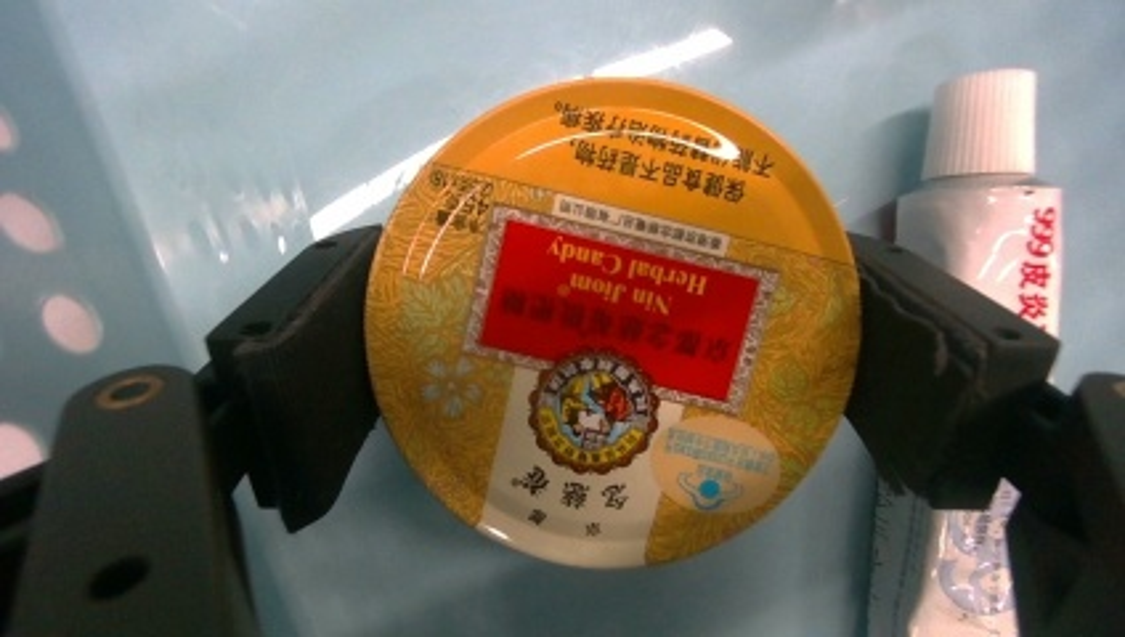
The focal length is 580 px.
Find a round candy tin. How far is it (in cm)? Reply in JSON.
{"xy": [614, 285], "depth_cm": 7.5}
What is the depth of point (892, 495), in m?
0.104
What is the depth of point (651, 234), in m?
0.074
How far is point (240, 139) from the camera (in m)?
0.100
